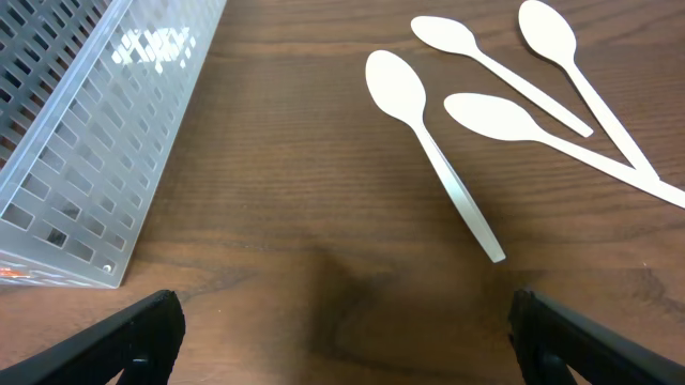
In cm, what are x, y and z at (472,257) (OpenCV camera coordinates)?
(7.3, 3.6, 19.1)

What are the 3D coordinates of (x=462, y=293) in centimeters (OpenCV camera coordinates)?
(6.5, 5.4, 18.2)

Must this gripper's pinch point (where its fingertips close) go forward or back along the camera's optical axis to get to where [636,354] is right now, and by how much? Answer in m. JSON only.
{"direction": "back", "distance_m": 0.035}

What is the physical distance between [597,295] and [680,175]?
10.0 centimetres

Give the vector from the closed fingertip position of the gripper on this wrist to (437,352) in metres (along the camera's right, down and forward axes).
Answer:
(0.048, 0.044, 0.074)

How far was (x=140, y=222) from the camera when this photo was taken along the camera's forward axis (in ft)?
0.706

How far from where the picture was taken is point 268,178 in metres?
0.227

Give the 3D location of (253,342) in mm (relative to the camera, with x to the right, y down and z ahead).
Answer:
(-44, 78, 177)

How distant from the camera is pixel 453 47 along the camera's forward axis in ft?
0.915

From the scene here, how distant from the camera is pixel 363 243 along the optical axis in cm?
20.0

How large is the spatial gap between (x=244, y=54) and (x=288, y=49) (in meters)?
0.037

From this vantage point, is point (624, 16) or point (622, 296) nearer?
point (622, 296)

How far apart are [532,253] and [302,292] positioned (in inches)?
5.02

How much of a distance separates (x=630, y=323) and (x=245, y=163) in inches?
9.13

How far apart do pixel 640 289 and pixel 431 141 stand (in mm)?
136

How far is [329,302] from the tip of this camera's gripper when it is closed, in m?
0.093

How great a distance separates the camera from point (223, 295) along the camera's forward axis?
0.190m

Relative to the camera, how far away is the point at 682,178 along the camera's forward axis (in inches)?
8.08

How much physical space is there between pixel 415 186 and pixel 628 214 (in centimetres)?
12.1

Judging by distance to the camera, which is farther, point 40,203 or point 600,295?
point 600,295

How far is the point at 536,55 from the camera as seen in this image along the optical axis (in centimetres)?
26.9

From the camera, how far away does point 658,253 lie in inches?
7.24

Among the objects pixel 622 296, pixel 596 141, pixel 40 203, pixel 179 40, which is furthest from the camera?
pixel 179 40

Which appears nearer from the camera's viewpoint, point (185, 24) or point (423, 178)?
point (423, 178)

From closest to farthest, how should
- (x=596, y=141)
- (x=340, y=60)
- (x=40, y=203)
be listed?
(x=40, y=203), (x=596, y=141), (x=340, y=60)

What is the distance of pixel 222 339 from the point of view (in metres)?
0.179

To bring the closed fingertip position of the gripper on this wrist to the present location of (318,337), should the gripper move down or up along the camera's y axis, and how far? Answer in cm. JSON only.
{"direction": "down", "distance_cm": 4.0}
